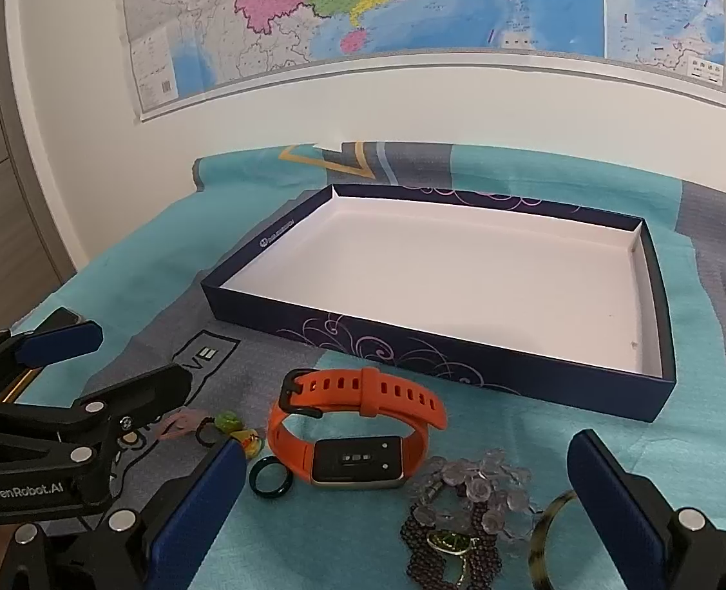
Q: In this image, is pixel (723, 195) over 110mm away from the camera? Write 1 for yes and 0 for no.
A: 1
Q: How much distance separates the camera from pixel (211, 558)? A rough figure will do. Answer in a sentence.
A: Pixel (211, 558) has a depth from the camera of 138mm.
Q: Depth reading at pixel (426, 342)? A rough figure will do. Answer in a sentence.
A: Looking through the camera, pixel (426, 342) is about 193mm away.
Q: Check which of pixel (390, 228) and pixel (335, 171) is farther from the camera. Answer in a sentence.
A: In this photo, of pixel (390, 228) and pixel (335, 171), the more distant one is pixel (335, 171).
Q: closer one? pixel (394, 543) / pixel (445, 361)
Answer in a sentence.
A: Of pixel (394, 543) and pixel (445, 361), the one in front from the camera's view is pixel (394, 543).
